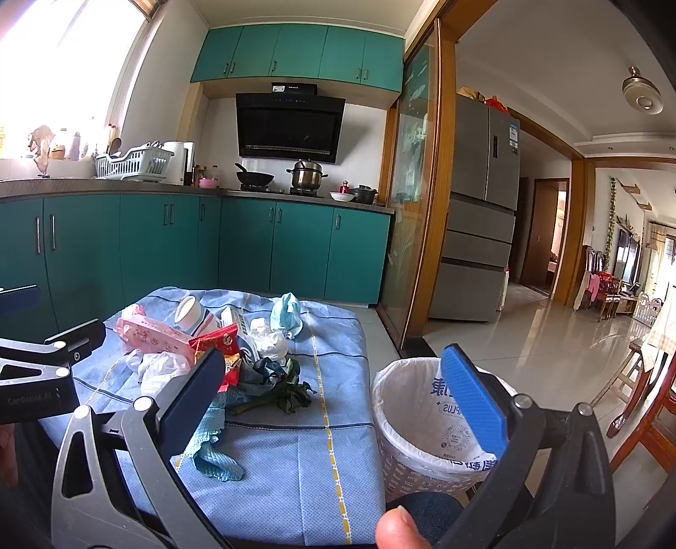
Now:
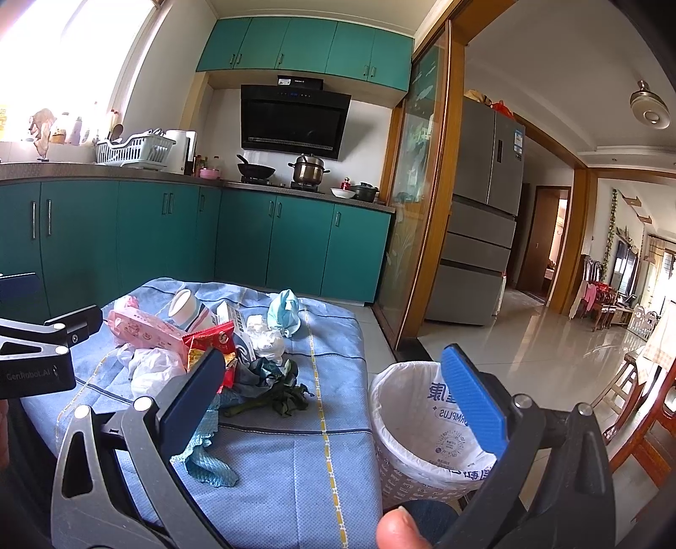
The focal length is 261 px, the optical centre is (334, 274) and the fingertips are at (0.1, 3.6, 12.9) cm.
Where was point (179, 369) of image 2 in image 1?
[186, 371]
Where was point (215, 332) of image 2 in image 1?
[219, 335]
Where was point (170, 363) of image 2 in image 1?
[177, 365]
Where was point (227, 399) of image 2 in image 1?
[232, 398]
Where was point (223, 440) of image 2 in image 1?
[229, 436]
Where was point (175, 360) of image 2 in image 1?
[182, 362]
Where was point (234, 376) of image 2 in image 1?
[238, 376]
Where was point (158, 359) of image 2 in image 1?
[166, 362]
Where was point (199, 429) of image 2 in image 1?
[202, 427]
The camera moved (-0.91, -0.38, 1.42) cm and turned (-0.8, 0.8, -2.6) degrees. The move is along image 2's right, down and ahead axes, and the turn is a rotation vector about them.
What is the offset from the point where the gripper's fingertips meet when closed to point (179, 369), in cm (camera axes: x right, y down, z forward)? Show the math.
Match in image 1: (186, 371)
Lens distortion: too large to triangulate
Depth ≈ 23.3 cm
Right of the camera ≈ -16.9 cm
Down from the camera ≈ 10.4 cm
From the fingertips = (right, down, depth) - fingertips = (-16.9, 10.4, 23.3) - (0.1, 3.6, 12.9) = (-17.0, 6.8, 10.4) cm
Is that point where the fingertips would close? no
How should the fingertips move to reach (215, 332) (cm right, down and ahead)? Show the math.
Match in image 1: (219, 335)
Lens distortion: small
Without the rotation = (219, 335) rotated by (0.8, -0.8, 2.6) degrees = (212, 326)
Shift in y = 326 - 332 = -6 px, too small to triangulate
Depth ≈ 26.6 cm
Right of the camera ≈ -13.4 cm
Down from the camera ≈ 6.6 cm
From the fingertips = (right, down, depth) - fingertips = (-13.4, 6.6, 26.6) - (0.1, 3.6, 12.9) = (-13.5, 3.0, 13.7) cm
Is that point where the fingertips would close? no
